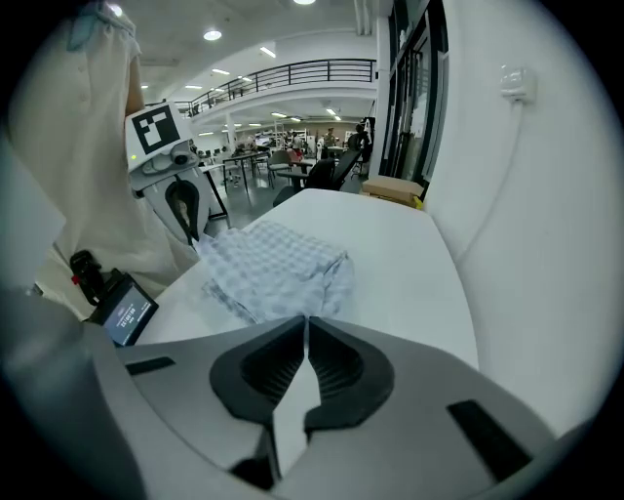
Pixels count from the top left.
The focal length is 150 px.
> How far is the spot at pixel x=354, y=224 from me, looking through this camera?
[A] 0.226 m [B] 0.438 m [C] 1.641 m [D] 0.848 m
B
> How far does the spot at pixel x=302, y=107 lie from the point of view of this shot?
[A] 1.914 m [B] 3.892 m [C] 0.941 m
B
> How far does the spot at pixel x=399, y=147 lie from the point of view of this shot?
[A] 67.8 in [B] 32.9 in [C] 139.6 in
A
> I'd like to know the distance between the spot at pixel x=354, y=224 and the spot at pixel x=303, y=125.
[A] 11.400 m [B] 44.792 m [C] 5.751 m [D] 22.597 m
C
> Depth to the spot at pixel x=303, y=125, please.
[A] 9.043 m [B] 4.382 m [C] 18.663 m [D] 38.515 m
B
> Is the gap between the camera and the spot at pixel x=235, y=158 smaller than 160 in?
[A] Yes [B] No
A
